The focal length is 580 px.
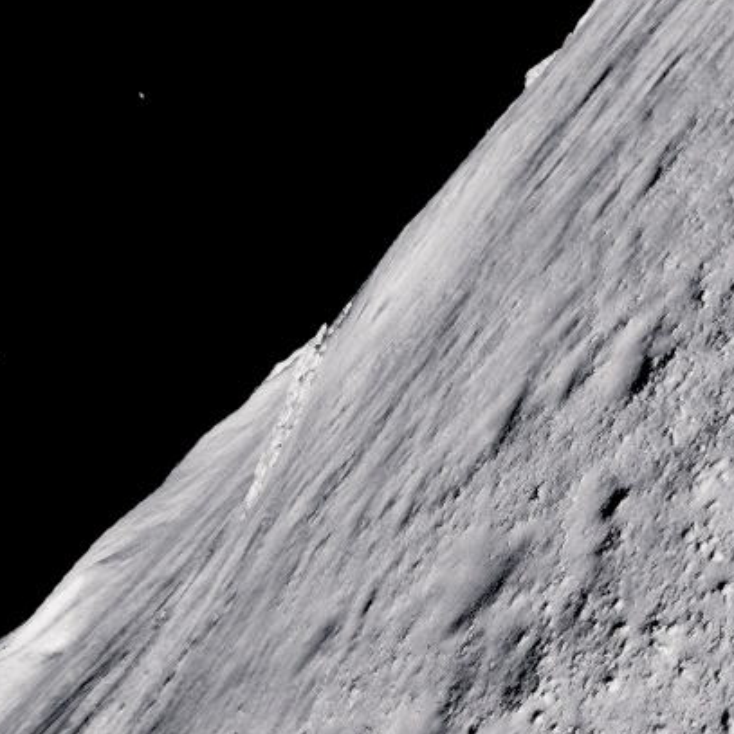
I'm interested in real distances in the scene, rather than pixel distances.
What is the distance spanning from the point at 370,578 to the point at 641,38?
14.9m

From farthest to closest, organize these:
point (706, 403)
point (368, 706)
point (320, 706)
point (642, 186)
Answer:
point (642, 186) > point (320, 706) > point (368, 706) > point (706, 403)

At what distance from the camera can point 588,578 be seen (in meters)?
4.30

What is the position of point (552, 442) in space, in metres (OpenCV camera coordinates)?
(1.93, 0.80, 6.03)

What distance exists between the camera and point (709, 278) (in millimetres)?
5404

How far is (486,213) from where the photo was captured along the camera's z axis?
17.4m

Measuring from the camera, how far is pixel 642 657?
3470mm

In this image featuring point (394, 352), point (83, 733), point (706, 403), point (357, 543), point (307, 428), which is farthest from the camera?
point (83, 733)

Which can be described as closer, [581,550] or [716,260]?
[581,550]

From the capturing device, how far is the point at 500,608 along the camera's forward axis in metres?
5.02

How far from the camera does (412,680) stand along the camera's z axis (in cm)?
553

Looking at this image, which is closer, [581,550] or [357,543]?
[581,550]

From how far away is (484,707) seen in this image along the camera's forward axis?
14.4 feet

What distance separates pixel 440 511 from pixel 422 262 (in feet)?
47.4

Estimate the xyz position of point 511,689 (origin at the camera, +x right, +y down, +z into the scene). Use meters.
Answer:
(1.09, 2.45, 4.27)

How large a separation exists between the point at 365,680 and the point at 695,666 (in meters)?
4.15

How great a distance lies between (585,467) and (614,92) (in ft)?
38.0

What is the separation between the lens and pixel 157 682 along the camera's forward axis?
19679 millimetres

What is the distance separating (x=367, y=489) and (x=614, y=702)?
779 cm

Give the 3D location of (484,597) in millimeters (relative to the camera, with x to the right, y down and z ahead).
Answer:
(1101, 2179, 5342)

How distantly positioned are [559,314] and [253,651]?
864 cm

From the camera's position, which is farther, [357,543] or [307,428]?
[307,428]

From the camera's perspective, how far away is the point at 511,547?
548 cm
